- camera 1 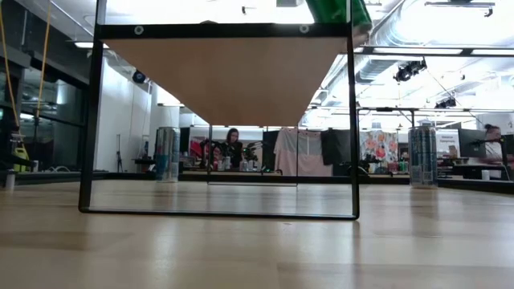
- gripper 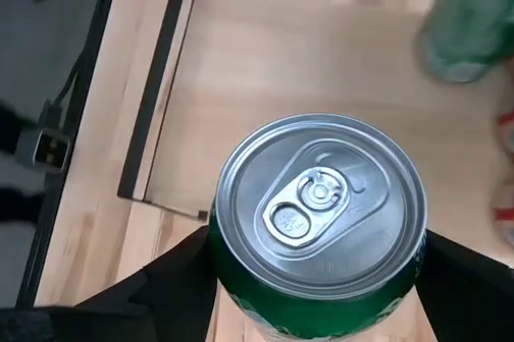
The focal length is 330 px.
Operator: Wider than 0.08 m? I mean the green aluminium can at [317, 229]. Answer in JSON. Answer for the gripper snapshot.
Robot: {"result": false}
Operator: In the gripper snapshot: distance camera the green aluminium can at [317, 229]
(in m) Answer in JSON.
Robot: {"result_m": 0.081}
